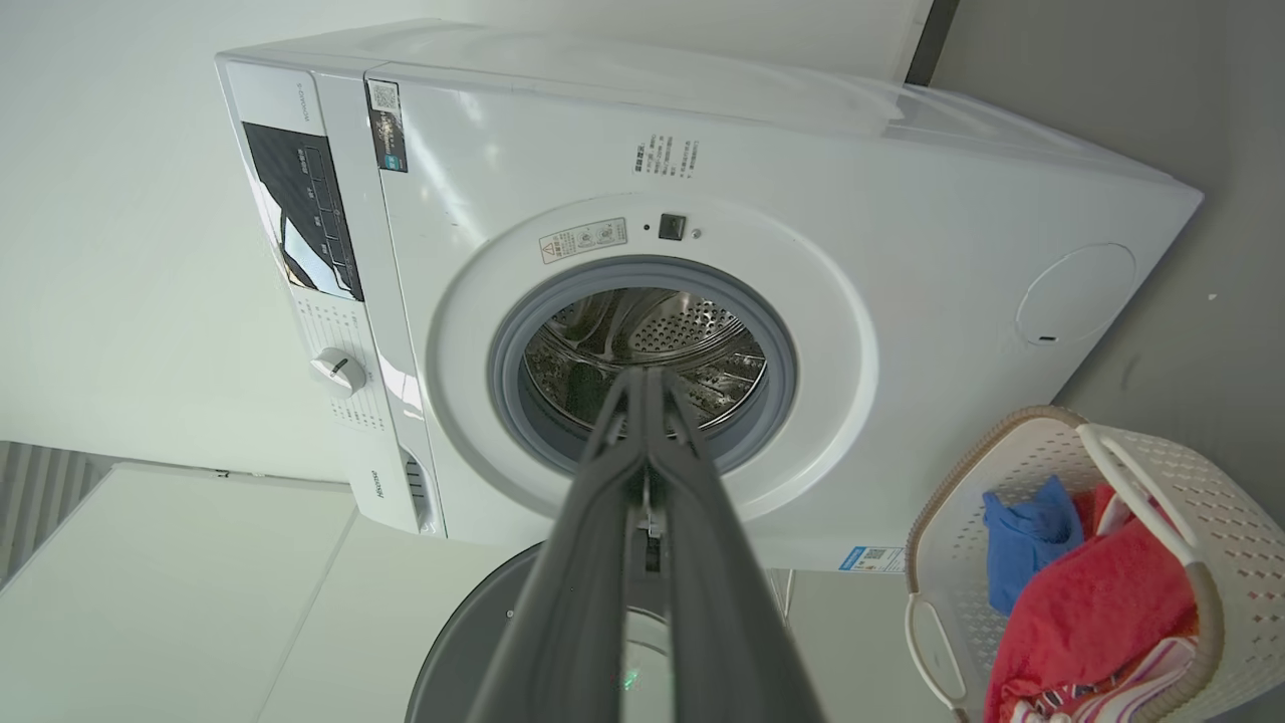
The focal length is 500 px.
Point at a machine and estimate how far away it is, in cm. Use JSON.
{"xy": [905, 232], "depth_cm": 41.8}
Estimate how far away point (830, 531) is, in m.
0.683
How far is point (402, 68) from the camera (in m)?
0.361
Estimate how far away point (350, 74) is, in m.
0.353
